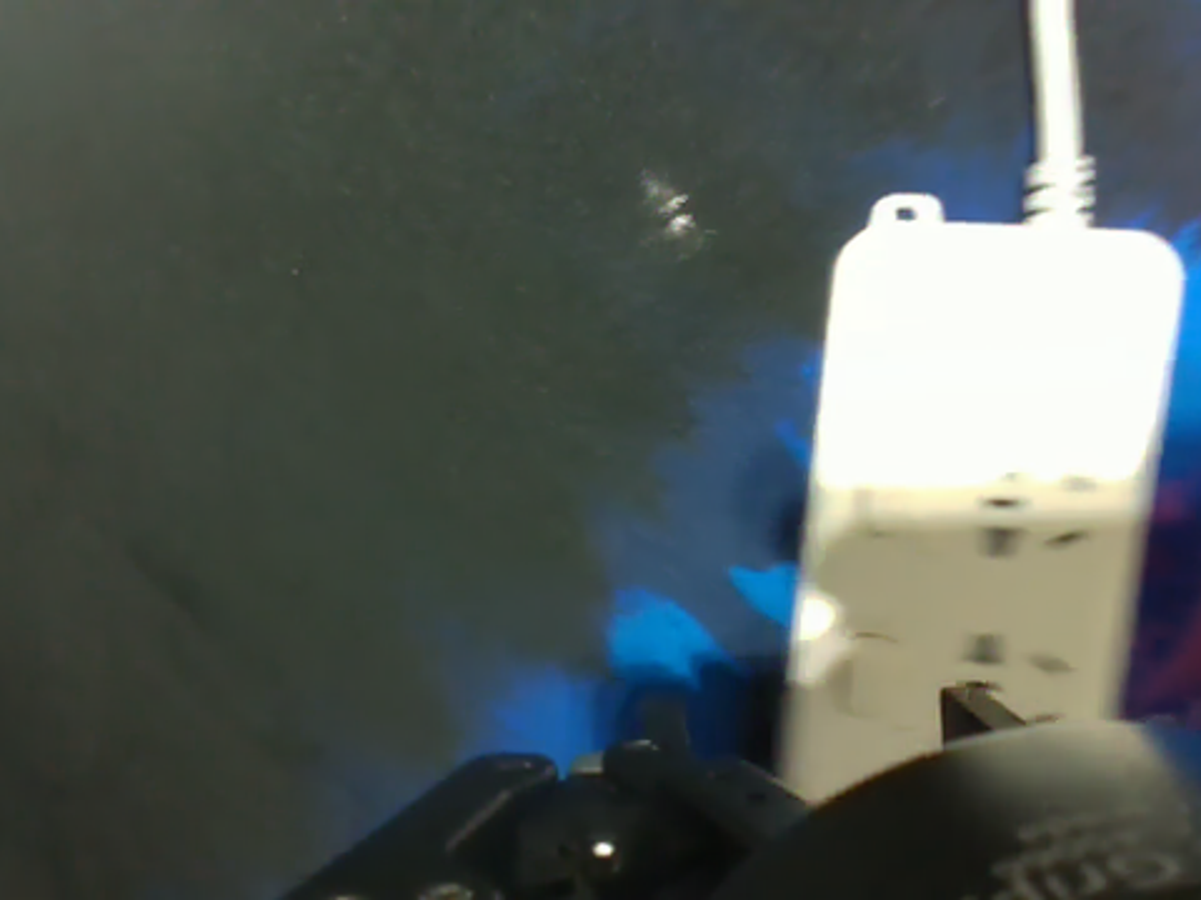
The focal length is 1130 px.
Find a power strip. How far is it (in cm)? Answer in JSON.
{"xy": [1002, 323], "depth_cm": 26.5}
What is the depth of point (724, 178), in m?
0.279
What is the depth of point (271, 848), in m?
0.312
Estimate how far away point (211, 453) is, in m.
0.301
